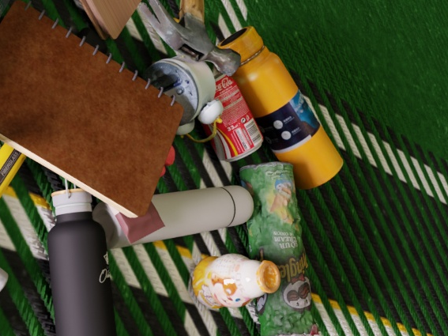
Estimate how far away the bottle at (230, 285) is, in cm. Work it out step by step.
Opposite edges: (190, 285), (280, 275)
Physical size across the view ~ 10.6 cm
Size in the image = sqrt((280 - 190)**2 + (285 - 275)**2) = 91 px
Focal length ~ 730 px
Depth = focal length * physical size / size in the image = 730 * 10.6 / 91 = 85.0 cm
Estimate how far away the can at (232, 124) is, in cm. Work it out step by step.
Opposite edges: (216, 76), (253, 152)
Physical size across the view ~ 11.0 cm
Size in the image = sqrt((253 - 216)**2 + (152 - 76)**2) = 85 px
Depth = focal length * physical size / size in the image = 730 * 11.0 / 85 = 94.5 cm
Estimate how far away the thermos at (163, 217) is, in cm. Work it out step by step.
Opposite edges: (102, 226), (254, 203)
Physical size across the view ~ 18.1 cm
Size in the image = sqrt((254 - 102)**2 + (226 - 203)**2) = 154 px
Depth = focal length * physical size / size in the image = 730 * 18.1 / 154 = 85.8 cm
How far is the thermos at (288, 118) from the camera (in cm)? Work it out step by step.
Opposite edges: (233, 33), (323, 184)
Physical size across the view ~ 24.4 cm
Size in the image = sqrt((323 - 233)**2 + (184 - 33)**2) = 176 px
Depth = focal length * physical size / size in the image = 730 * 24.4 / 176 = 101.2 cm
